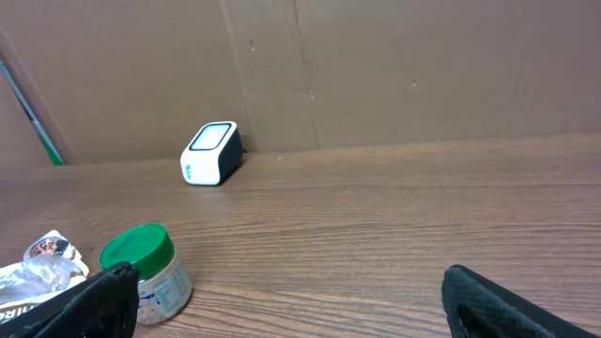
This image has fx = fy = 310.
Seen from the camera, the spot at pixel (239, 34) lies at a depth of 58.4 cm.
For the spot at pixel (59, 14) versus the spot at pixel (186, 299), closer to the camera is the spot at pixel (186, 299).
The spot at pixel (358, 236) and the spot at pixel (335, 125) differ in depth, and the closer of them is the spot at pixel (358, 236).
